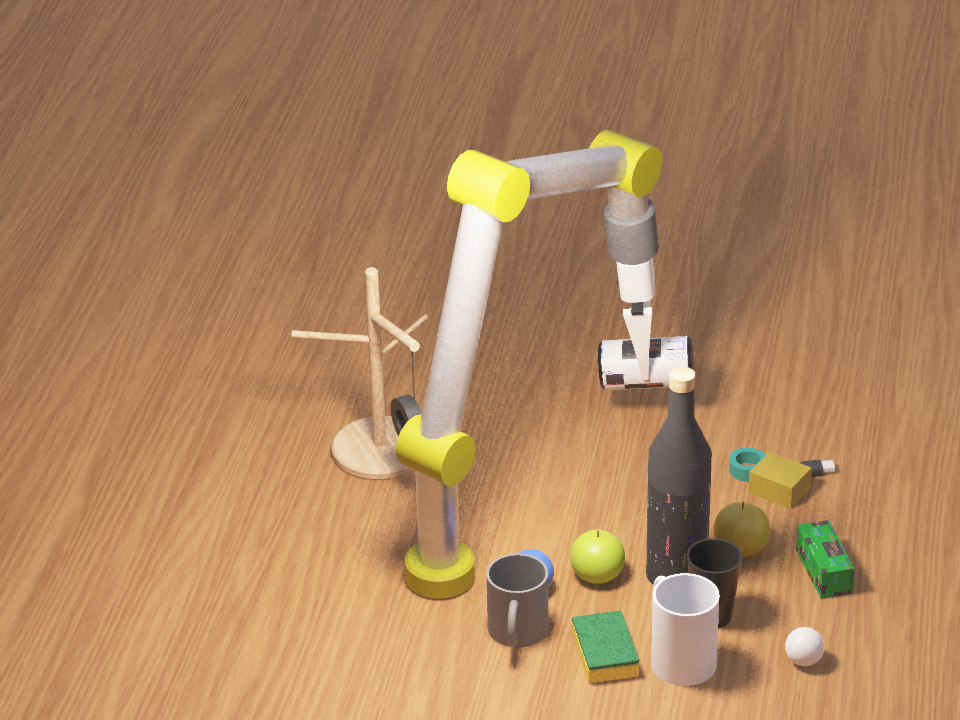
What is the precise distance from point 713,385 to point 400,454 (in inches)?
24.18

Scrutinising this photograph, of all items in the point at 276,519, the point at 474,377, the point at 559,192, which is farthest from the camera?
the point at 474,377

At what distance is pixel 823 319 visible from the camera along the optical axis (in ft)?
12.534

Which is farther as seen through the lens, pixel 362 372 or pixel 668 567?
pixel 362 372

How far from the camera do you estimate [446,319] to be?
3.179 metres

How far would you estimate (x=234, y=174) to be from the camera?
4.180 m

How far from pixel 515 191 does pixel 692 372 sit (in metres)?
0.303

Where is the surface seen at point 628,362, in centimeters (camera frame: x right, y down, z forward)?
(19.4, 0.3, 355.8)

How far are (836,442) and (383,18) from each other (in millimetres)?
1379

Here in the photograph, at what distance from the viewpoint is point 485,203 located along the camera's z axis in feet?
10.204

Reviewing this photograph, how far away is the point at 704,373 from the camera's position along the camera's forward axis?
3.717 metres

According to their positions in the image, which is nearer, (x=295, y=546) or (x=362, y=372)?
(x=295, y=546)

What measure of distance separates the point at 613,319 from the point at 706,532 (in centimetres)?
59.6

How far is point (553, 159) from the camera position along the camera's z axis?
322.4 cm

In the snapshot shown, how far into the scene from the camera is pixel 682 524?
327.2 centimetres

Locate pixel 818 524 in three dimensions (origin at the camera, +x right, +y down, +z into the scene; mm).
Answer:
(420, 204, 3372)

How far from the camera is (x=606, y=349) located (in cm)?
356.9

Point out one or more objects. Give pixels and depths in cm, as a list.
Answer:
- bottle (677, 483): 323.8 cm
- plug (820, 467): 351.4 cm
